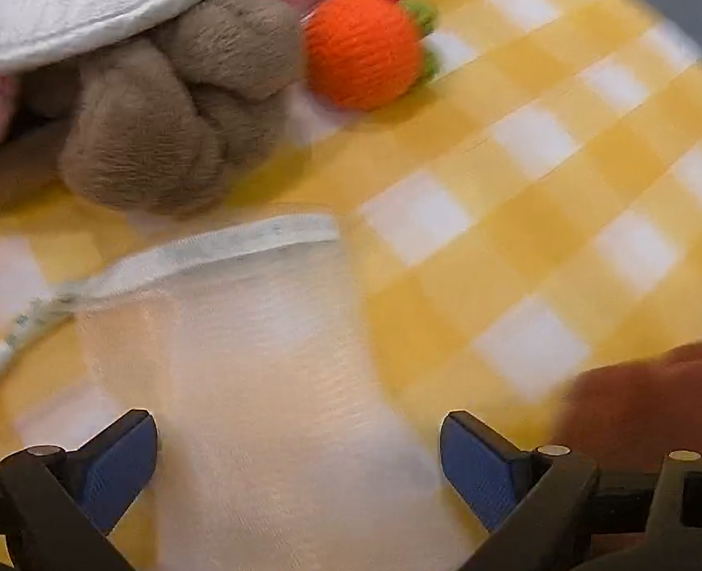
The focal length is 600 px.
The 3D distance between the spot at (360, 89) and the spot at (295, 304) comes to 7.6 cm.
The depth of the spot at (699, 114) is 24.2 cm.
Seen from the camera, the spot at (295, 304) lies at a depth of 17.3 cm.
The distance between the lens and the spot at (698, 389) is 14.8 cm.
